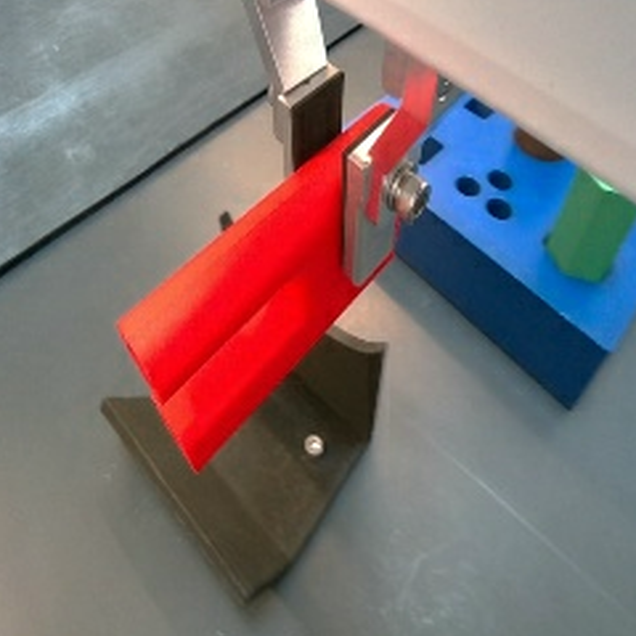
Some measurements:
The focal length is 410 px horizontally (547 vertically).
1. The fixture at (266, 488): how much farther than point (465, 75)? Use m. No need to be exact.
0.17 m
2. please estimate depth for point (104, 49)
Use m. No need to be exact.
0.38 m
3. For point (88, 200) and point (276, 541), which is farther from the camera?
point (88, 200)
4. how far apart the fixture at (266, 488) and point (88, 200)
Use m. No need to be exact.
0.26 m
5. Depth to point (367, 388), please. Use m. No need to be exact.
0.23 m
6. Can you tell how far point (226, 107) is from the camera? Use m. No need to be exact.
0.44 m
